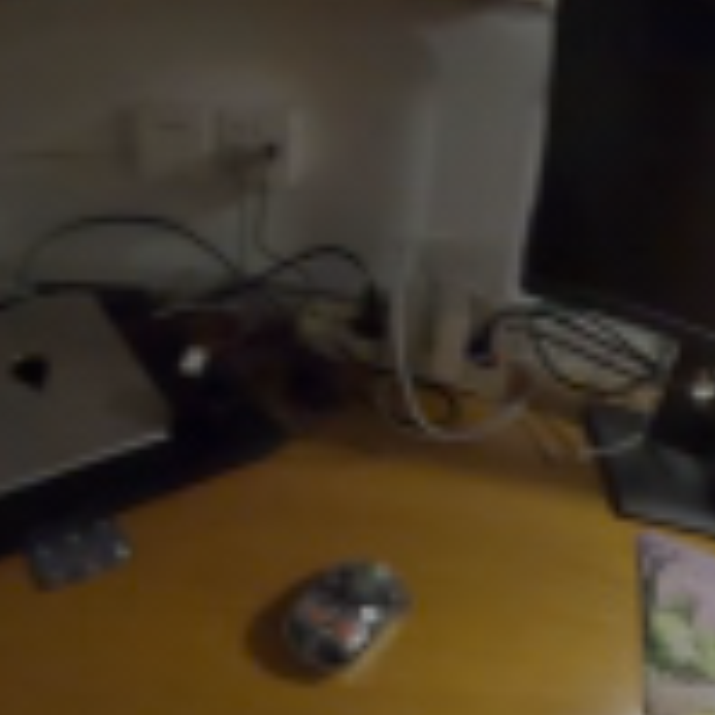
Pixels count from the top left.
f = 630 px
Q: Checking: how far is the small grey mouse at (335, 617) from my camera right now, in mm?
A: The camera is separated from the small grey mouse at (335, 617) by 375 millimeters.
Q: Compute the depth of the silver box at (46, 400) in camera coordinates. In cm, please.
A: The silver box at (46, 400) has a depth from the camera of 49.0 centimeters.
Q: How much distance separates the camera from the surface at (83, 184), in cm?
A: The surface at (83, 184) lies at roughly 70.8 centimeters from the camera.
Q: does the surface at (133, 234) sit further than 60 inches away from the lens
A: No
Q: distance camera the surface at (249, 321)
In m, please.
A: Measured from the camera, the surface at (249, 321) is 0.720 meters away.
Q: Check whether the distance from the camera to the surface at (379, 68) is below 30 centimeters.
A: No
